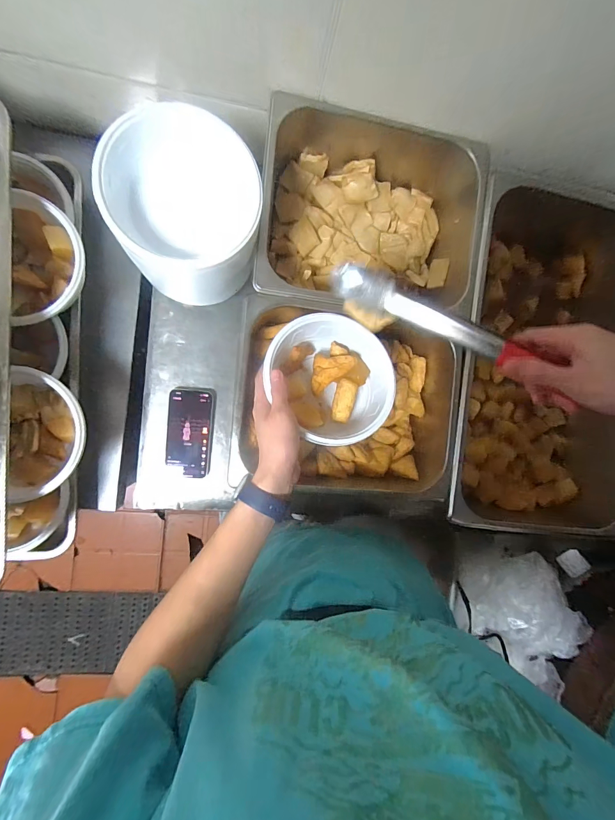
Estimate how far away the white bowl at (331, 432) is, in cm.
48.3
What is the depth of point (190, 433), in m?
0.587
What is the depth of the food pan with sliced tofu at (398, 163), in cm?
55.8
